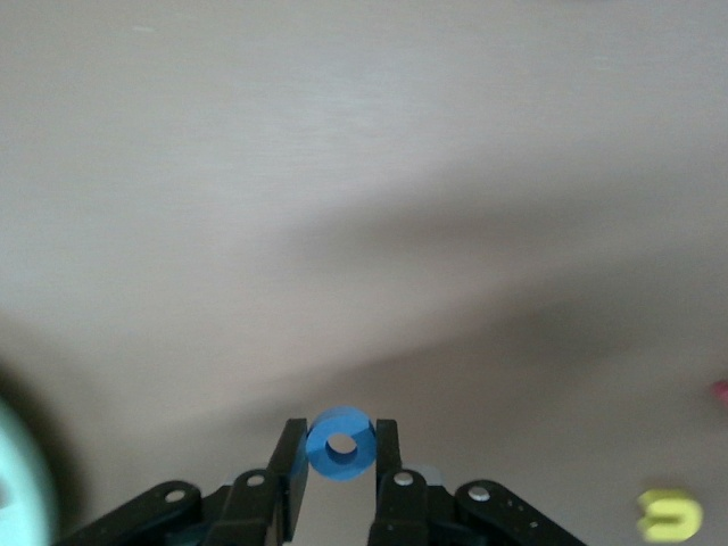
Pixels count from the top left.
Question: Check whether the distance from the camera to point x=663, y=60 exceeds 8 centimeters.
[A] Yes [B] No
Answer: A

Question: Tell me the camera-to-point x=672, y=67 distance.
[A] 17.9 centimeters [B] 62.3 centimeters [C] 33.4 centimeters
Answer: A

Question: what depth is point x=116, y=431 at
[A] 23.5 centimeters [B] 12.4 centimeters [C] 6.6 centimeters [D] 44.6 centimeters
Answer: A

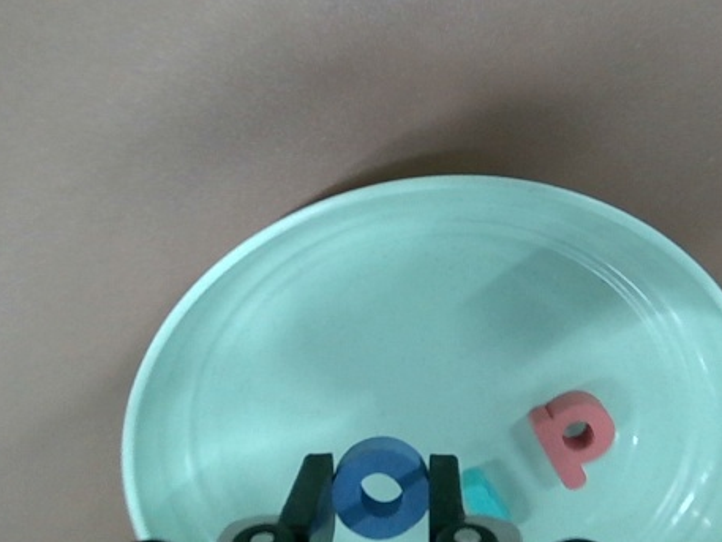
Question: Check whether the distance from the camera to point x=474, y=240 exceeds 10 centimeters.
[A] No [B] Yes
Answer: B

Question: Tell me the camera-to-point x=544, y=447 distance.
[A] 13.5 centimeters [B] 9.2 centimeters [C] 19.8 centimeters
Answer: C

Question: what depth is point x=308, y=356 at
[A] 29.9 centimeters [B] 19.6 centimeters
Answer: B

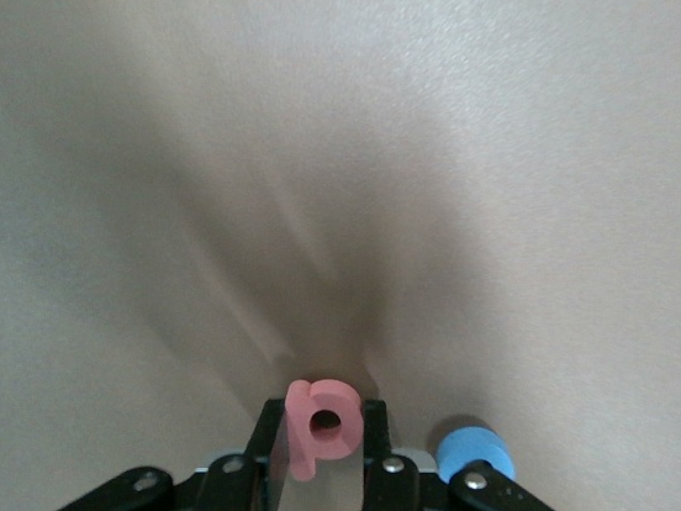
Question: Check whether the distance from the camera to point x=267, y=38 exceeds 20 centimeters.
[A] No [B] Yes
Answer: A

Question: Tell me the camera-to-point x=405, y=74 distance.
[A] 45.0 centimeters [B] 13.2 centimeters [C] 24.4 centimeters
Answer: B

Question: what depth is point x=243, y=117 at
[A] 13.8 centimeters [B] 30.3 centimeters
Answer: A

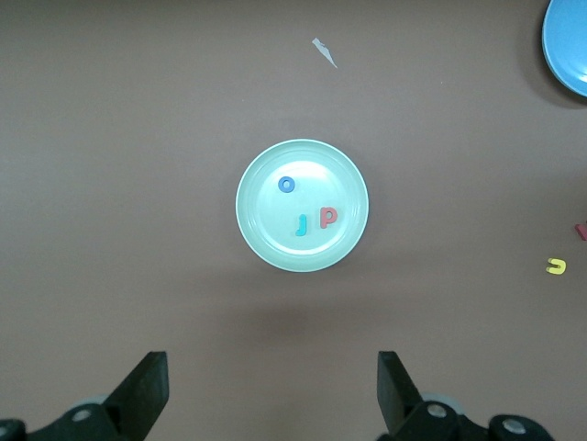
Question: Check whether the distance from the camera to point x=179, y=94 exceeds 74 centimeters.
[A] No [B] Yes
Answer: A

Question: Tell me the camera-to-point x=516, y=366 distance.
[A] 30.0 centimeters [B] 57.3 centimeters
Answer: B

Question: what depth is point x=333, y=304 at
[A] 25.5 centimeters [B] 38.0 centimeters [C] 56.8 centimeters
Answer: C

